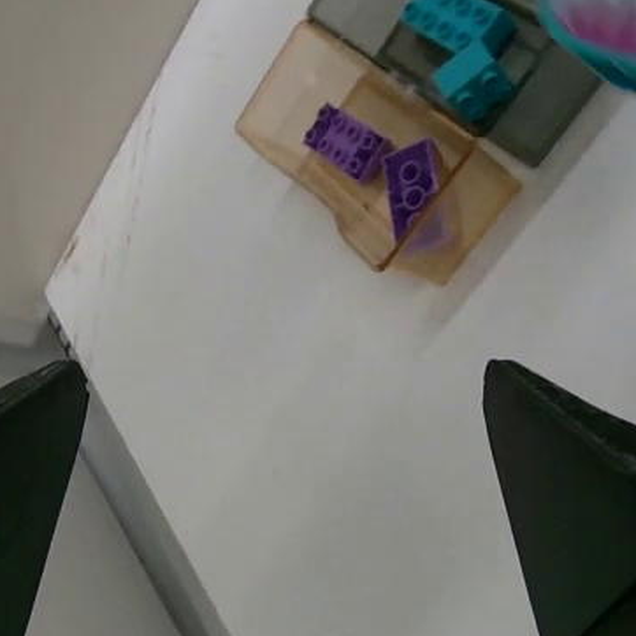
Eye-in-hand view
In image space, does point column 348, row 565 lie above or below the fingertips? Below
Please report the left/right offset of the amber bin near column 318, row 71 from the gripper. 0.015 m right
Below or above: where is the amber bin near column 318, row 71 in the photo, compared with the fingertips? Above
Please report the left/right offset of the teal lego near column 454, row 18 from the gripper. 0.092 m right
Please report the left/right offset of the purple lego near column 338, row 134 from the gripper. 0.027 m right
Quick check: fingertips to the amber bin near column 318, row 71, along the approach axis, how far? Around 0.307 m
